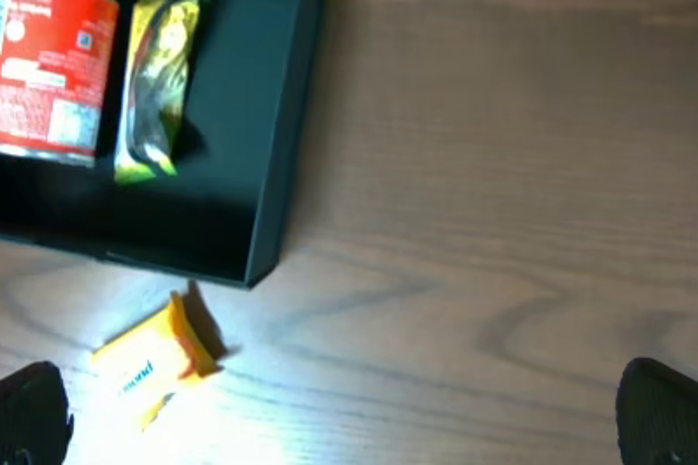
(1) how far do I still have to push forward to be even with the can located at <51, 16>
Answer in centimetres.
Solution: 25.1 centimetres.
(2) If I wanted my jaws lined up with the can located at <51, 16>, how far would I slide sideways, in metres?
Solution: 0.156 metres to the left.
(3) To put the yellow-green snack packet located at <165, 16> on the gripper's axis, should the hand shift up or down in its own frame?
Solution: Up.
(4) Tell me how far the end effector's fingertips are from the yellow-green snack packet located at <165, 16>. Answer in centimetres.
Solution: 29.4 centimetres.
